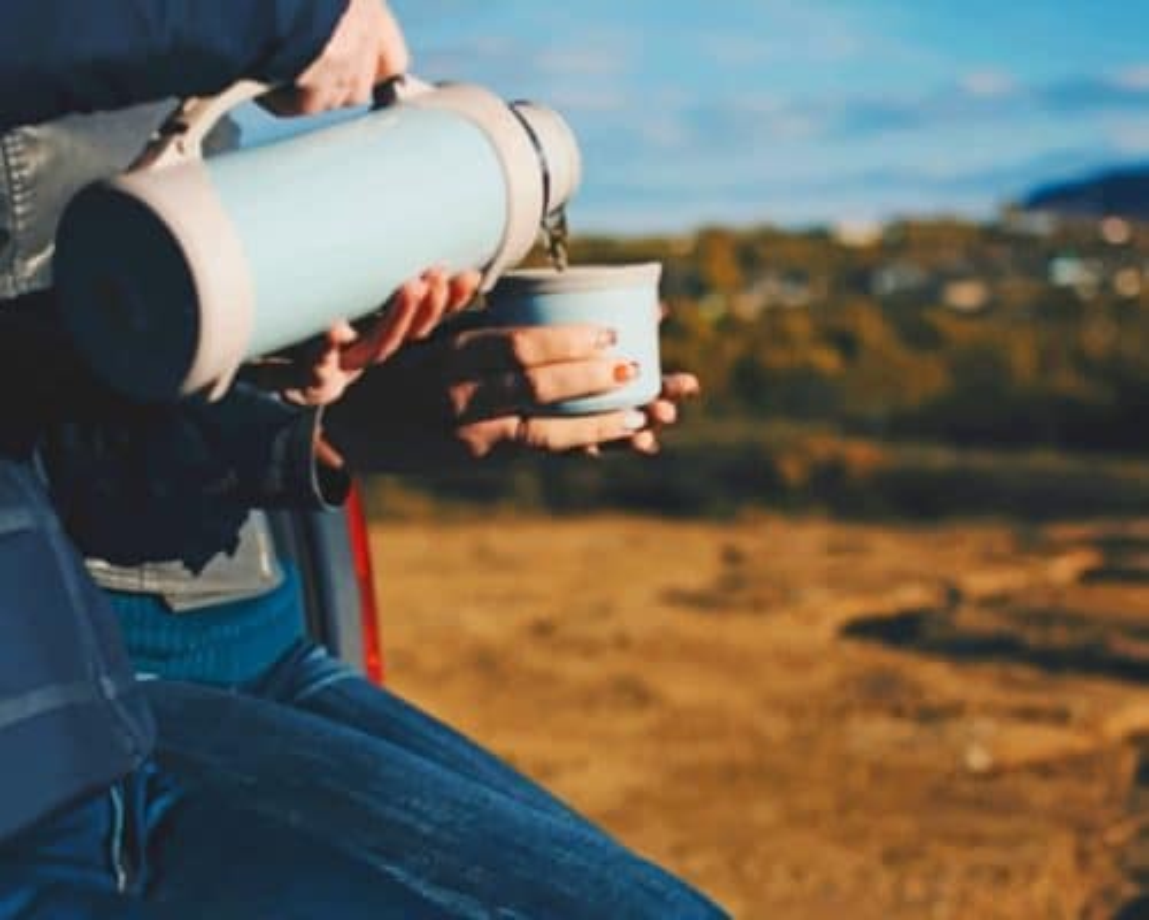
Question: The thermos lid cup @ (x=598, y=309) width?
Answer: 0.10 m

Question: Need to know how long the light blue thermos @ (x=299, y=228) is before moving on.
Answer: 0.28 m

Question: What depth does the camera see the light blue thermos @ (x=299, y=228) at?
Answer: 1.75 m

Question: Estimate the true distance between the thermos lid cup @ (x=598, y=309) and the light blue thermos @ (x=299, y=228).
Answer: 0.32 m

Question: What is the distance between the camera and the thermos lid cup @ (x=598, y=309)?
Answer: 2.04 m

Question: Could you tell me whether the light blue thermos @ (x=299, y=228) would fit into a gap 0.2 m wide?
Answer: yes

